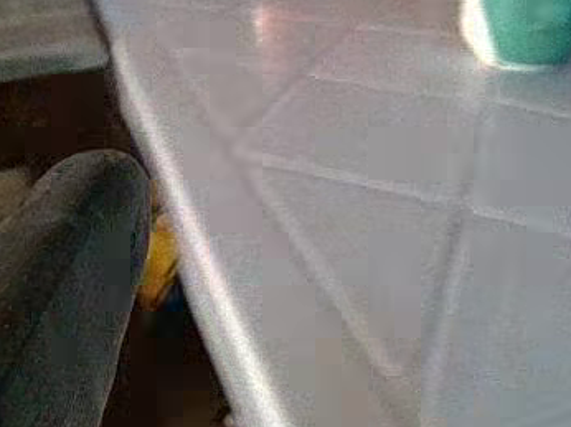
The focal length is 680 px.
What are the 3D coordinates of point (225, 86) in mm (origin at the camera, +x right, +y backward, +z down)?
(-33, -364, -70)

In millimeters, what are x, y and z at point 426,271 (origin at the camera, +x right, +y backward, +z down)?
(46, -217, 19)

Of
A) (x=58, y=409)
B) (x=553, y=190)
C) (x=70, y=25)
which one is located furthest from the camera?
(x=70, y=25)

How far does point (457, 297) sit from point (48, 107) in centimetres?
34.6

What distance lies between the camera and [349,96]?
34.4cm

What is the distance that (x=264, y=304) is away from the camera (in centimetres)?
21.2

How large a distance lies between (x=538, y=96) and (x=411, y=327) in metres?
0.190

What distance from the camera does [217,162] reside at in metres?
0.290

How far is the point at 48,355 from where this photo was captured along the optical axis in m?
0.068

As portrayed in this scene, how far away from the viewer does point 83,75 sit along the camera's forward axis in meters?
0.447

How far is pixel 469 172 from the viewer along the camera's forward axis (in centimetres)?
27.0

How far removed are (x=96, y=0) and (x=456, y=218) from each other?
0.421 meters

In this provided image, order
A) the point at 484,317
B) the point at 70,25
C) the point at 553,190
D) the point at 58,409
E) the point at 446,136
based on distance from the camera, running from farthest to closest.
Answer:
the point at 70,25, the point at 446,136, the point at 553,190, the point at 484,317, the point at 58,409

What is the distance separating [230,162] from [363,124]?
0.224 feet

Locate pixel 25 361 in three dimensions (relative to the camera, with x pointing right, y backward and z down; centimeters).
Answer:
(-2.4, -6.4, 1.3)

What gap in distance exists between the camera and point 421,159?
0.282m

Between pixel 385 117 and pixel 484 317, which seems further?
pixel 385 117

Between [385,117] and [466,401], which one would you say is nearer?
[466,401]

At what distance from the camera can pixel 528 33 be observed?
345 millimetres

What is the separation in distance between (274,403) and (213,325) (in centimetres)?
5.3

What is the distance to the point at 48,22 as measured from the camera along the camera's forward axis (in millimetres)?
479

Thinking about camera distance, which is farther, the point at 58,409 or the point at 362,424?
the point at 362,424

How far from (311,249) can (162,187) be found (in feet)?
0.321
